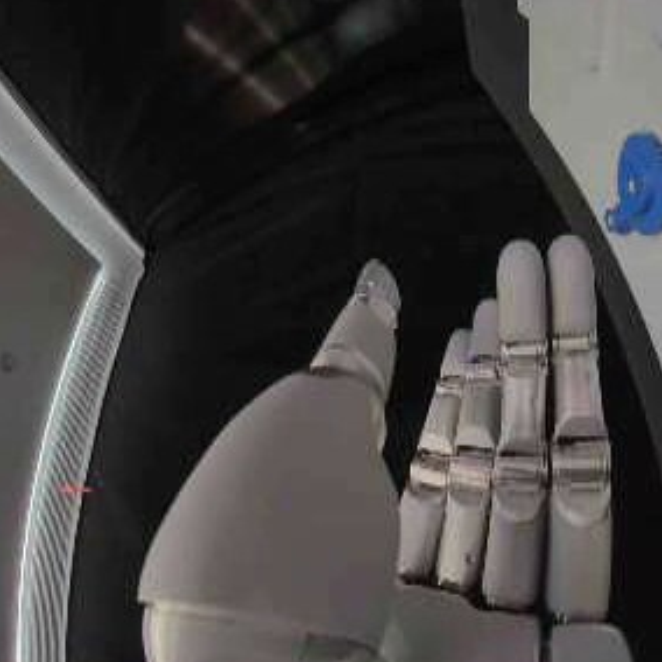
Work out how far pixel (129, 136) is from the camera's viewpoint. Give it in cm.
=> approximately 127.4 centimeters
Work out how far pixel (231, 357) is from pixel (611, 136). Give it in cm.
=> approximately 99.0 centimeters
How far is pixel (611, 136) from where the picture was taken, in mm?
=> approximately 176 millimeters
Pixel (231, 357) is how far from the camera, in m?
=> approximately 0.993 meters
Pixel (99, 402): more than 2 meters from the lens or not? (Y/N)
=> N
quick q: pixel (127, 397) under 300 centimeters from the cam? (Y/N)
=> Y
